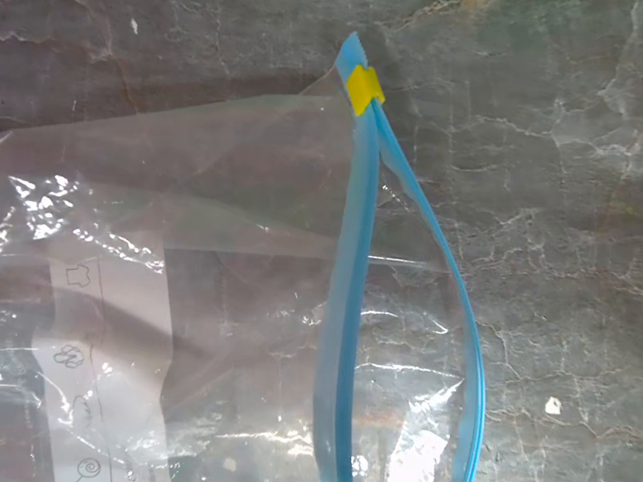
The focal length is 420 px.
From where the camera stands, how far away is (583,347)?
17.3 cm

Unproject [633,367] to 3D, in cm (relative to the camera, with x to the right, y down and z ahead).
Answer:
(13.2, 5.1, 17.1)

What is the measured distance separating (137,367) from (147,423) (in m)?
0.025

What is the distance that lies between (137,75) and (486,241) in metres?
0.162

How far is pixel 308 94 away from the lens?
0.181 meters

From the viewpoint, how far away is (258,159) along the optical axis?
7.18 inches

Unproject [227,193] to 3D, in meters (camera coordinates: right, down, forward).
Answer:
(-0.040, -0.018, 0.183)

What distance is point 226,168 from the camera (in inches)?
7.22

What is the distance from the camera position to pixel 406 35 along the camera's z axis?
0.178 meters

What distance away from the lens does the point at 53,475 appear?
18.6 centimetres

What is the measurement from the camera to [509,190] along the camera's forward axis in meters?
0.175

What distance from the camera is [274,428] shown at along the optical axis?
18.2cm

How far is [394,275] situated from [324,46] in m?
0.094

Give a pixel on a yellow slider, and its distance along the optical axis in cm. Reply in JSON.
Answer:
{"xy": [365, 91], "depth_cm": 16.0}

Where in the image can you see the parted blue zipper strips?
(343,293)

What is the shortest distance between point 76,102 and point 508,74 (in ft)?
0.598
